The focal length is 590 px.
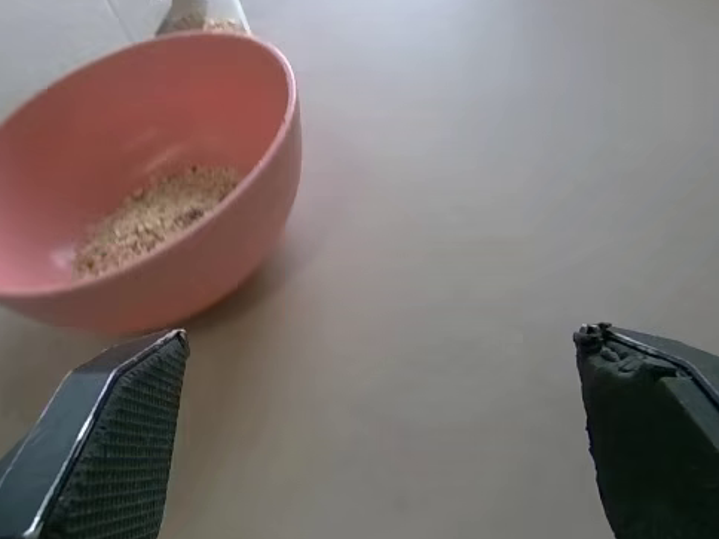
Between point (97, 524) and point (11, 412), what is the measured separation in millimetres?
190

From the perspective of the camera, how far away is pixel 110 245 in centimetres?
24.4

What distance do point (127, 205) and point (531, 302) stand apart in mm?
177

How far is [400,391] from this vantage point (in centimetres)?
18.1

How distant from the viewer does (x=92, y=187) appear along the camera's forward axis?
25.4cm

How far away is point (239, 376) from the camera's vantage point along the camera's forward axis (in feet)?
0.645

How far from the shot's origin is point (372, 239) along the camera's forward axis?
22.1 cm

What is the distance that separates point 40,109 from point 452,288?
187 mm

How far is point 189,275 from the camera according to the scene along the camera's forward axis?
17.9 centimetres

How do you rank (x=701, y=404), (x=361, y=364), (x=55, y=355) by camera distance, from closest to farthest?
(x=701, y=404) < (x=361, y=364) < (x=55, y=355)

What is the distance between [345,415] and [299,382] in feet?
0.067

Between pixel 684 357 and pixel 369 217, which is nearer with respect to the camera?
pixel 684 357

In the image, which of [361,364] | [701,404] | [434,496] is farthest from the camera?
[361,364]

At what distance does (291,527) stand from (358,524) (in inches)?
0.74

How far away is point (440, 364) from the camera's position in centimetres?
18.3

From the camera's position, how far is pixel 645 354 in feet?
0.275

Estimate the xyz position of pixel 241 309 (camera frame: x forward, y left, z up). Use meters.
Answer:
(0.215, 0.044, -0.015)

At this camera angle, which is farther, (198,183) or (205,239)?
(198,183)

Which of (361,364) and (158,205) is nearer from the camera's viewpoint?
(361,364)

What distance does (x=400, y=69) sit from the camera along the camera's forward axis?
0.285m

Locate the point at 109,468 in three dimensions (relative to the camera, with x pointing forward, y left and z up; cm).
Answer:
(6.5, 2.9, -2.3)

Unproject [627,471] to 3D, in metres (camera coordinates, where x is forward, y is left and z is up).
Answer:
(0.082, -0.037, -0.028)

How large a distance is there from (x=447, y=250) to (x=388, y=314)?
3.2 cm
